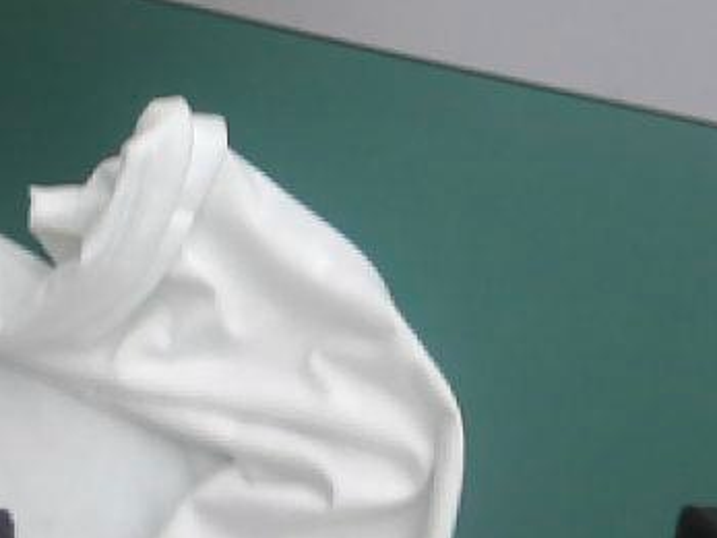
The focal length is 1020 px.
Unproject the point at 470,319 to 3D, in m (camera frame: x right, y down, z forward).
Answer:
(0.042, 0.019, 0.388)

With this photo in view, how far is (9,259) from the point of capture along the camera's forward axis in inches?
14.58

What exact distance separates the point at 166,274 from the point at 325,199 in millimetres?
73

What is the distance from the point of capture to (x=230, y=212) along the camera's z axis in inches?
14.64

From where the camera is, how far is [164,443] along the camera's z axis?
1.156 feet

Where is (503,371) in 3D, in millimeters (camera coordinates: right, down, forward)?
(54, 38, 382)

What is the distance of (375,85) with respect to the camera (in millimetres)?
427

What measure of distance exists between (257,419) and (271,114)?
13.0 centimetres

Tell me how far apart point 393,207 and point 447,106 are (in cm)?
5.3

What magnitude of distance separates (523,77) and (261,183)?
0.125 metres

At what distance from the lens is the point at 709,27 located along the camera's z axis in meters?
0.452

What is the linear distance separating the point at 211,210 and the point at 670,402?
18.4 centimetres

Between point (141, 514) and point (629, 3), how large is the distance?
11.68 inches

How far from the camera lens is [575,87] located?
434mm

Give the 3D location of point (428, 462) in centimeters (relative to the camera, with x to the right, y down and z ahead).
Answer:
(2.4, 6.7, 35.2)

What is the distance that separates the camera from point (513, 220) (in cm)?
40.7

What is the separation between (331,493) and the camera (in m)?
0.339

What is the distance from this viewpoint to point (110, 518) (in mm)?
339
